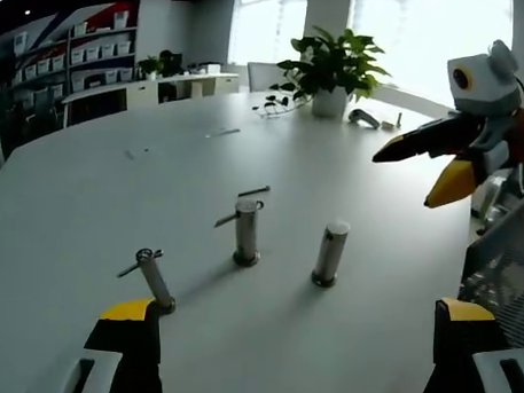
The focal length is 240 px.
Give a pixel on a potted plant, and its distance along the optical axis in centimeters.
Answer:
[335,68], 74.9 centimeters

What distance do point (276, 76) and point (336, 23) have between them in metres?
1.324

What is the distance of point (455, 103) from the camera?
0.192m

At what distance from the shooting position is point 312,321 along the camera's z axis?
0.597 ft

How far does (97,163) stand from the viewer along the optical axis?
431 millimetres

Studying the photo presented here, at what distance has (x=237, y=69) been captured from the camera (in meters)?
3.694

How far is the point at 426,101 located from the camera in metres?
1.783

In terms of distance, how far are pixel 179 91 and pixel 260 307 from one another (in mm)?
4170

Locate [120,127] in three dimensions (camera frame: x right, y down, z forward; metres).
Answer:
(-0.460, -0.215, 0.655)

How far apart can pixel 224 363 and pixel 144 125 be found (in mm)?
708

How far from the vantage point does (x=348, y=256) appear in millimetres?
250

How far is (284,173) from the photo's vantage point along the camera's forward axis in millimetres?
416

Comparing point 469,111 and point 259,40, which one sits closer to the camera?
point 469,111

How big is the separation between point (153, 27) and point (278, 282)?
550.3 centimetres

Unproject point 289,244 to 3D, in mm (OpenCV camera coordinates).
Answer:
(30, 54, 266)

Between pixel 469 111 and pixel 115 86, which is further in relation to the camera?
pixel 115 86

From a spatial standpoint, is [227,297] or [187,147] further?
[187,147]

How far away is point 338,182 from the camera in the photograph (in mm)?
400
